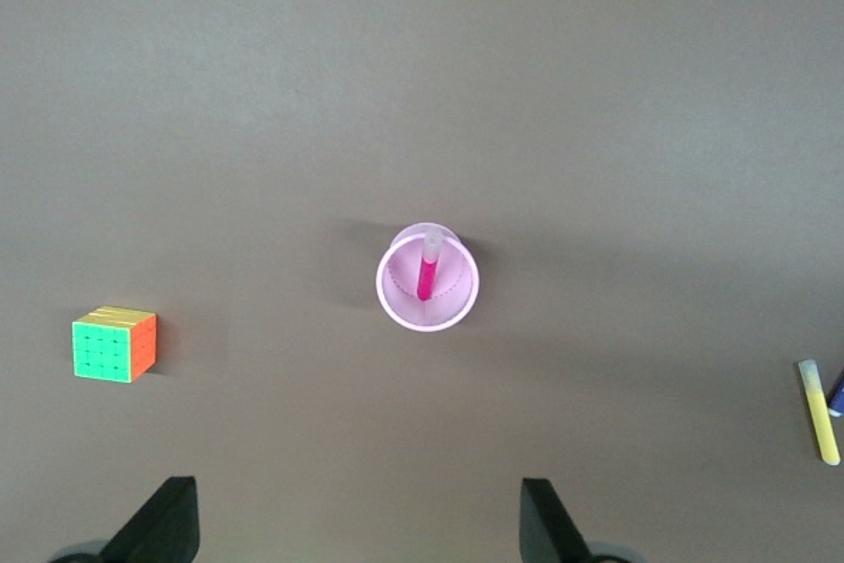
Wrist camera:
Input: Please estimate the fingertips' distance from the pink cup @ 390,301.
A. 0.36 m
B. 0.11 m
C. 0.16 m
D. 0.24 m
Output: A
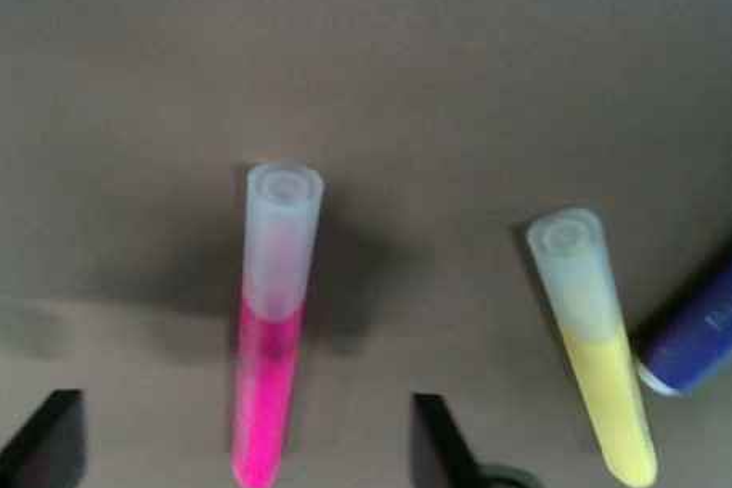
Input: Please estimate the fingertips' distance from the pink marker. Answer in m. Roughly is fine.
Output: 0.04 m
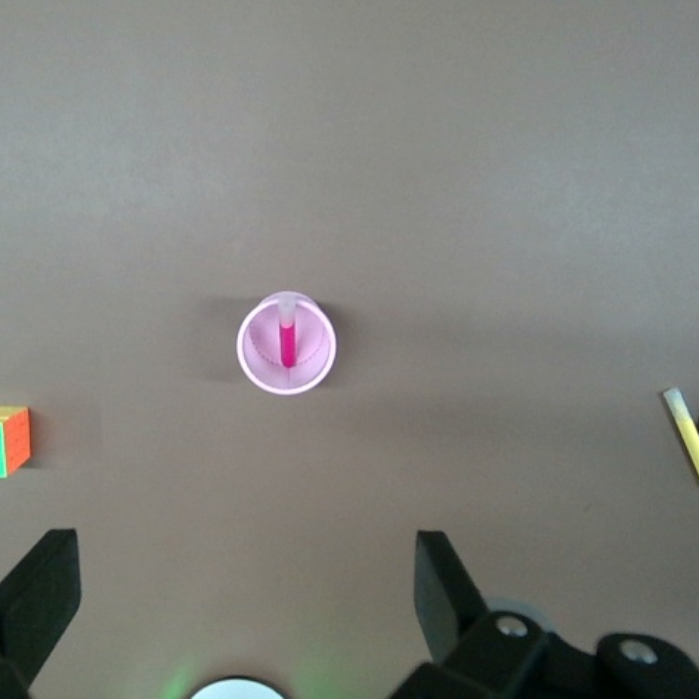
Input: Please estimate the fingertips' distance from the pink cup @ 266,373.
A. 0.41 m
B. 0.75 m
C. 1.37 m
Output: A
